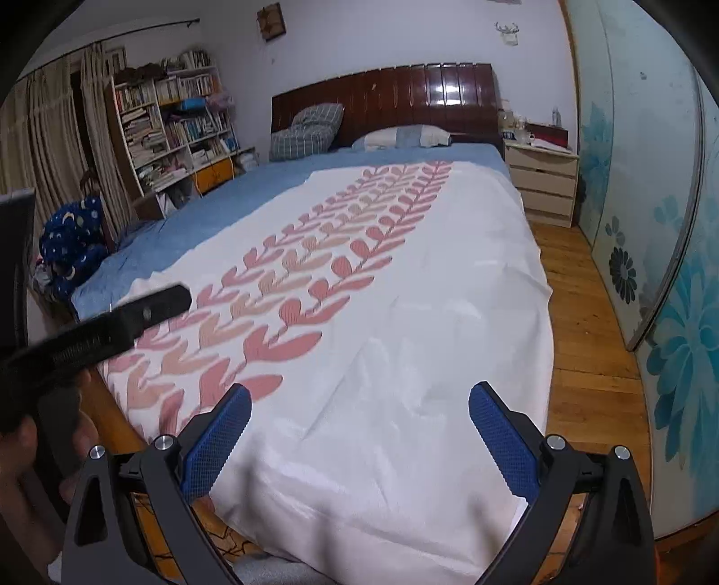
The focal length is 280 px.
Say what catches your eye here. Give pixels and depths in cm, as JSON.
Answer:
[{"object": "white cover", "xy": [382, 359], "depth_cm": 26.5}]

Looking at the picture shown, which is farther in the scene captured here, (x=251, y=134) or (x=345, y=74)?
(x=251, y=134)

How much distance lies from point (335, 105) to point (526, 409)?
217.7cm

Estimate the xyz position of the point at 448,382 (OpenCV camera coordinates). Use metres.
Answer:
(0.080, 0.067, 0.238)

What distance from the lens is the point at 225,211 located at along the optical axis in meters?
1.001

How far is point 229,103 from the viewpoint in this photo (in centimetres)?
196.0

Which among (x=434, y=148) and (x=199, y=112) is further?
(x=199, y=112)

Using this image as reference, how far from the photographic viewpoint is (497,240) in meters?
0.428

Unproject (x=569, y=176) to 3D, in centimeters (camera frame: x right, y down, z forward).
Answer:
(127.3, -80.7, 118.9)

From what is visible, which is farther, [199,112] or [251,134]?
[251,134]

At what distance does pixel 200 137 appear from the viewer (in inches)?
75.50

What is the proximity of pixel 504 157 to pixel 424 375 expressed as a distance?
1.690 meters

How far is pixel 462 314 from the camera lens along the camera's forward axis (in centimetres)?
30.3

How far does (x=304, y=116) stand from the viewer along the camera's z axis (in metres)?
1.694

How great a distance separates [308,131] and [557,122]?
1.752 m

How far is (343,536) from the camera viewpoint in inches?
5.74

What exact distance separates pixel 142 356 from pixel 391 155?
1367mm

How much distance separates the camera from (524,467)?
2.57 inches
